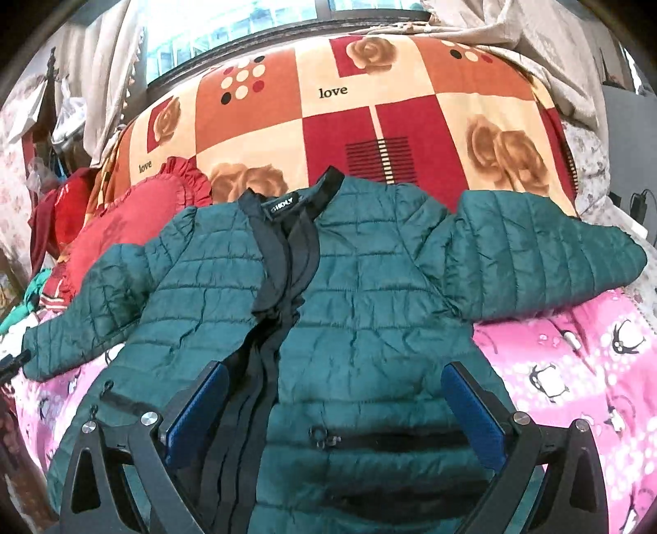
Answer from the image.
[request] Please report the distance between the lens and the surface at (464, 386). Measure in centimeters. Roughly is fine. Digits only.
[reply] 9
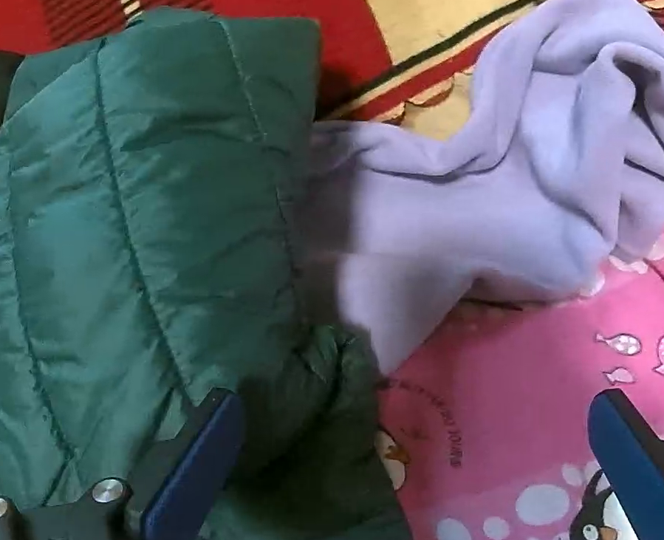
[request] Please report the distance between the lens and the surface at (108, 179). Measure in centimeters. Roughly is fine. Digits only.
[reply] 14
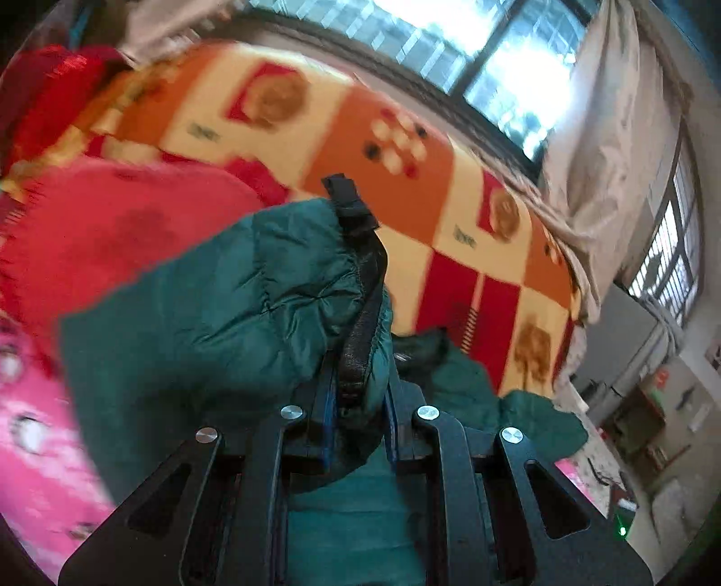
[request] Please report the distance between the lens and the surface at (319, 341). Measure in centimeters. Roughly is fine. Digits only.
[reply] 12
